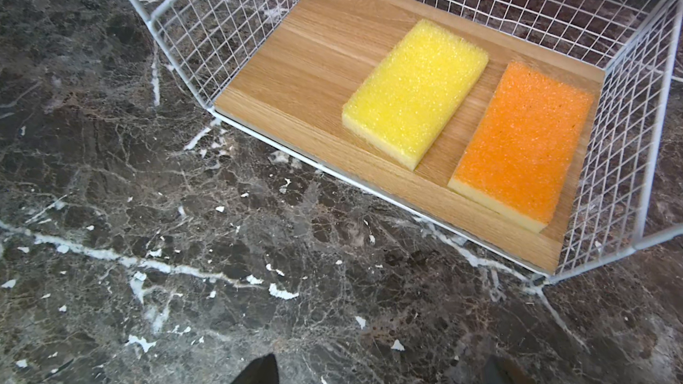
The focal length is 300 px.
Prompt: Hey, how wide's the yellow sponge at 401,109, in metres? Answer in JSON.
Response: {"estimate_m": 0.070}

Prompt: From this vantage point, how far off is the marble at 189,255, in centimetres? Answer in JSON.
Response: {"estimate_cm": 21.9}

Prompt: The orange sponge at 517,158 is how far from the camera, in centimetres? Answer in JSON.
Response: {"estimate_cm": 21.5}

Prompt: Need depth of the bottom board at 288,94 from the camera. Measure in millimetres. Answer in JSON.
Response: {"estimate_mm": 257}

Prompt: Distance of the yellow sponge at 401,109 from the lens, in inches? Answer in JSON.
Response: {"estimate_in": 9.0}

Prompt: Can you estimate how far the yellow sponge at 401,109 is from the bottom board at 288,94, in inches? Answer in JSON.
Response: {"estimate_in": 4.0}

